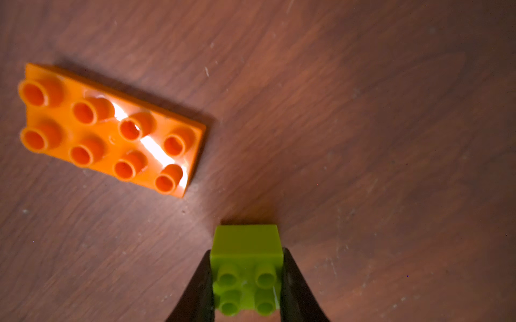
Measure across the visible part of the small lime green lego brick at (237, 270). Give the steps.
True size ≈ 3.1 cm
Edges: (211, 270), (281, 270)
Size in pixels = 281 - 211 = 70 px
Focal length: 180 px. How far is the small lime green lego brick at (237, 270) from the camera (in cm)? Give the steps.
Depth = focal length · true size / size in pixels = 180 · 3.1 / 70 = 8.0 cm
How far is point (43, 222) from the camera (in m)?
0.097
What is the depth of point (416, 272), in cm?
11.8
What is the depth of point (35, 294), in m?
0.114
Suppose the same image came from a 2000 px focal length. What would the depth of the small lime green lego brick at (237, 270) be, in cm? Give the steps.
Depth = focal length · true size / size in pixels = 2000 · 3.1 / 70 = 88.6 cm
